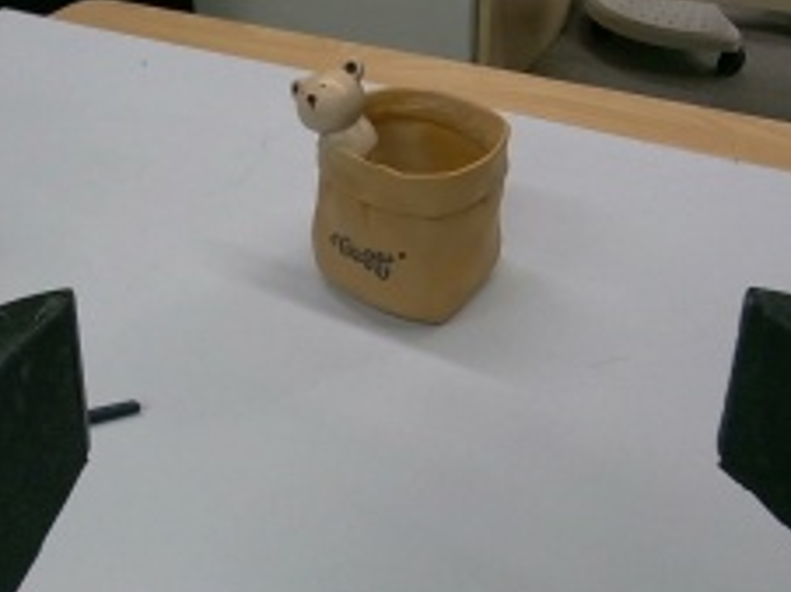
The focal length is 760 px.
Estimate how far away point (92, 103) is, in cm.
51.7
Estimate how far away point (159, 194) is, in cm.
42.4
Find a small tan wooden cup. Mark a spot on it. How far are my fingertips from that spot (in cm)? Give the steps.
Where the fingertips would meet: pixel (394, 320), depth ≈ 11.2 cm
Small tan wooden cup: pixel (404, 229), depth ≈ 29.9 cm
Ahead = object depth - fingertip depth = 29.9 - 11.2 = 18.7 cm
Right of the fingertips ≈ 1.8 cm
Down from the fingertips ≈ -2.5 cm
Total distance = sqrt(ahead^2 + right^2 + down^2) = sqrt(18.7^2 + 1.8^2 + (-2.5)^2) = 19.0 cm
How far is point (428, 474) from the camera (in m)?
0.270
